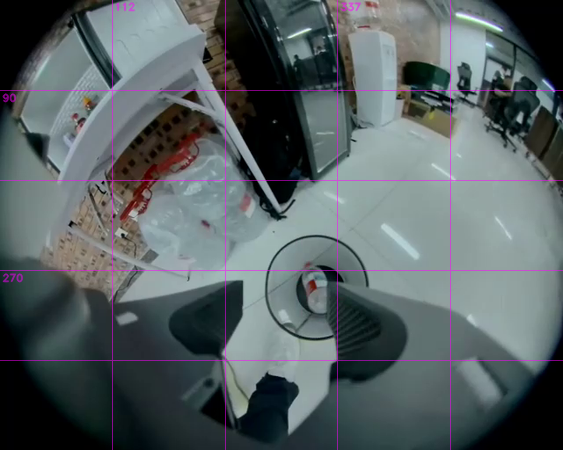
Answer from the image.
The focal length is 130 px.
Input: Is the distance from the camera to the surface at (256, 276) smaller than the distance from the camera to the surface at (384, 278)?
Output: Nope.
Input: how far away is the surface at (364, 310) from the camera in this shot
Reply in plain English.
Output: It's roughly 5.1 cm from the lens.
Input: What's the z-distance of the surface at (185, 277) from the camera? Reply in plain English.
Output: Estimated at 70.9 cm.
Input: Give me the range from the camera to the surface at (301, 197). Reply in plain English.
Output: 74.9 cm.
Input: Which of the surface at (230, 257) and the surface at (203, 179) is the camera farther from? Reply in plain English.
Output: The surface at (230, 257) is further.
